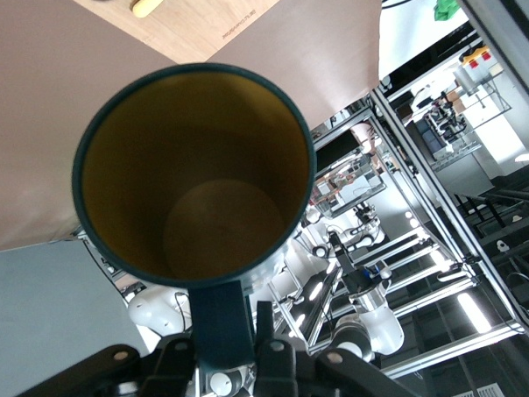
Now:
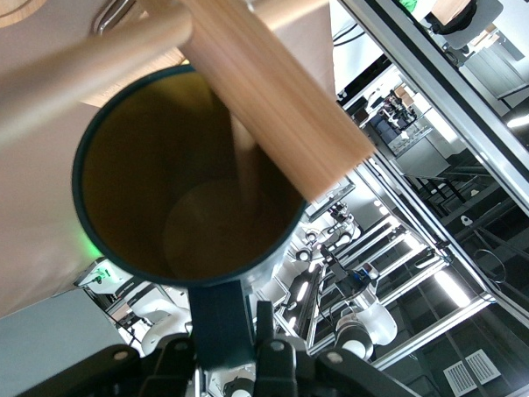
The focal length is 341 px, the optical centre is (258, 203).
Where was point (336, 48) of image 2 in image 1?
[385, 12]
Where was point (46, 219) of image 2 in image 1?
[29, 146]
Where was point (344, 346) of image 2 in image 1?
[342, 346]
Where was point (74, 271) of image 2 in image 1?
[71, 218]
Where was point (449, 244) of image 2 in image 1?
[480, 260]
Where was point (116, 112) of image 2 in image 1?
moved
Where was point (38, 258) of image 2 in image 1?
[26, 193]
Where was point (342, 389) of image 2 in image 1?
on the gripper
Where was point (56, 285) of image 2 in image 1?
[52, 230]
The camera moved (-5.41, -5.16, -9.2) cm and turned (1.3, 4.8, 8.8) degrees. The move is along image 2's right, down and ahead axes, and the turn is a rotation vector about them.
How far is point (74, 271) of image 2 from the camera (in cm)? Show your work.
Match in image 1: (71, 218)
Lens distortion: small
Without the rotation = (71, 218) rotated by (-1.3, -4.8, -8.8) degrees = (37, 259)
Shift in x = 37 - 74 = -37 px
Pixels from centre = 37 - 258 = -221 px
Depth = (focal length * move right - pixels from centre * move ahead) / shift = (341 * (-5.41) - (-221) * (-9.2)) / (-37) = (-1844.81 - 2033.2) / (-37) = -3878.01 / (-37) = 104.8 cm
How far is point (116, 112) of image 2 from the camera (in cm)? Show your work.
Match in image 1: it moved, so can't triangulate
Estimated depth: about 12.3 cm
